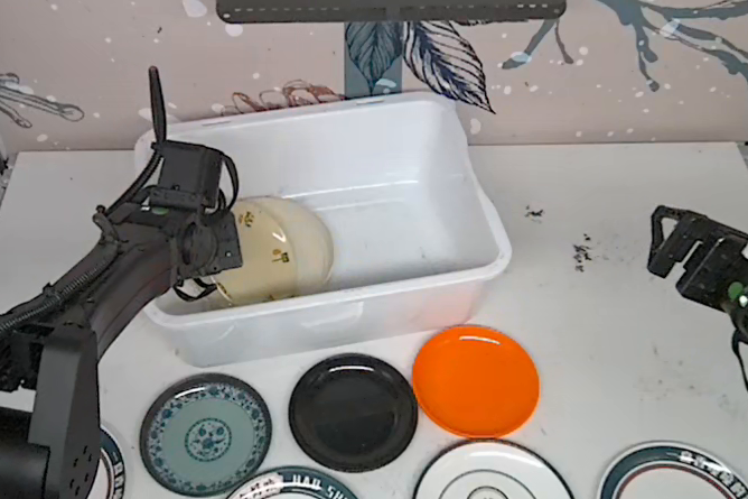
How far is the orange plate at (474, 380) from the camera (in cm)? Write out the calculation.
Edges: (428, 334), (520, 426)
Real span ≈ 15.5 cm
Apparent span = √((520 − 428)² + (426 − 334)²) = 130 px
Focal length ≈ 810 px
Depth = focal length × real span / apparent span = 810 × 15.5 / 130 = 96.6 cm
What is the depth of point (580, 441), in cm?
93.8
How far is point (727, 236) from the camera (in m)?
0.69
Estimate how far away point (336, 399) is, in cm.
97.3
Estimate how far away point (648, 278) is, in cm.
109.6
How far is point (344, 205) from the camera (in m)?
1.18
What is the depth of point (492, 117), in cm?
125.8
